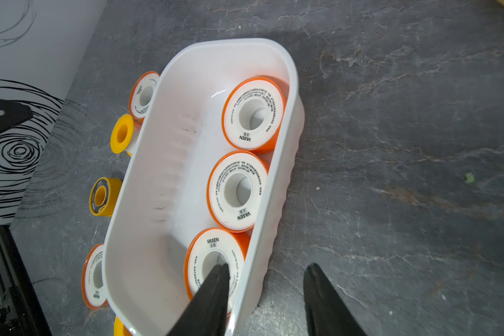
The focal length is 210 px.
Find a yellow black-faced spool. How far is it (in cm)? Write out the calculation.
Position in the image: (106, 188)
Endpoints: (97, 215), (109, 178)
Apparent size = sqrt((109 - 97)**2 + (215 - 178)**2) = 39 px
Physical size ~ 5.5 cm
Distance = focal length * physical size / apparent size = 210 * 5.5 / 39 = 29.6 cm
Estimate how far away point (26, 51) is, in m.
0.47
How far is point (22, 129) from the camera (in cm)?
49.7
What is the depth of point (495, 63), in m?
0.15
